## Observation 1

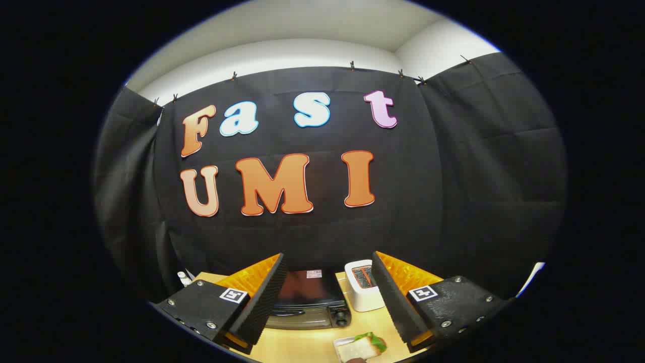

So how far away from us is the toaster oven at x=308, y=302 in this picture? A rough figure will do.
0.30 meters
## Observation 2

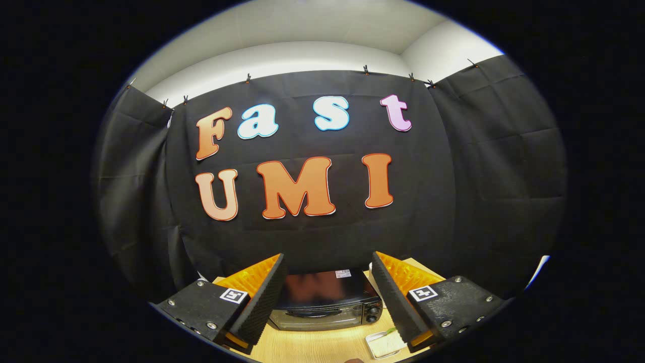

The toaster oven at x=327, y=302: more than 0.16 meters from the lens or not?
Yes
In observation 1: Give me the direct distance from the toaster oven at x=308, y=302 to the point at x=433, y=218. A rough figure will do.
0.82 meters
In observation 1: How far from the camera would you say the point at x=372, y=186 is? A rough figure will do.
0.77 meters
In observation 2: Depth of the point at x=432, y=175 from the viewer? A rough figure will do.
0.79 meters
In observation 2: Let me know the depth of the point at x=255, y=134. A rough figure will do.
0.71 meters
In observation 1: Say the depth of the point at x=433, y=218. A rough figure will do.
0.79 meters
